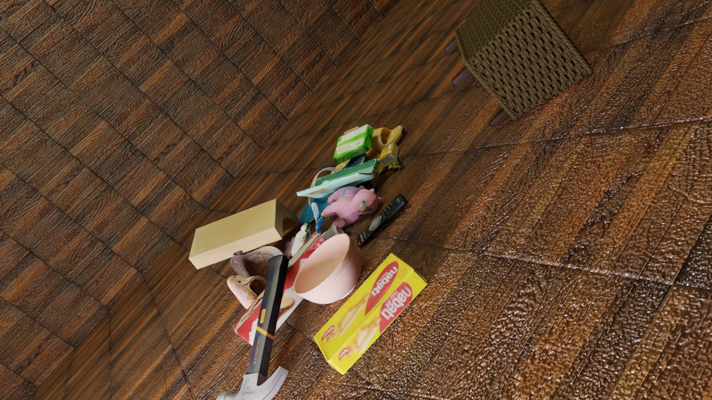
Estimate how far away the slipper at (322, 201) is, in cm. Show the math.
Edges: (362, 154), (302, 223)
Actual size parallel to the image plane ≈ 25.2 cm
Apparent size = sqrt((362 - 302)^2 + (223 - 154)^2) = 91 px
Focal length ≈ 510 px
Distance from the camera = focal length * actual size / apparent size = 510 * 25.2 / 91 = 141.2 cm
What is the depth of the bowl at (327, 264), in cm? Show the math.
Edges: (303, 298), (356, 246)
Actual size parallel to the image plane ≈ 14.5 cm
Apparent size = sqrt((356 - 303)^2 + (298 - 246)^2) = 74 px
Distance from the camera = focal length * actual size / apparent size = 510 * 14.5 / 74 = 99.9 cm
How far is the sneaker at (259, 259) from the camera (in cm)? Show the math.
Edges: (233, 269), (282, 253)
Actual size parallel to the image plane ≈ 14.1 cm
Apparent size = sqrt((282 - 233)^2 + (269 - 253)^2) = 52 px
Distance from the camera = focal length * actual size / apparent size = 510 * 14.1 / 52 = 138.3 cm
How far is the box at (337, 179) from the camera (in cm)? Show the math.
Edges: (296, 195), (377, 168)
Actual size parallel to the image plane ≈ 21.4 cm
Apparent size = sqrt((377 - 296)^2 + (195 - 168)^2) = 85 px
Distance from the camera = focal length * actual size / apparent size = 510 * 21.4 / 85 = 128.4 cm
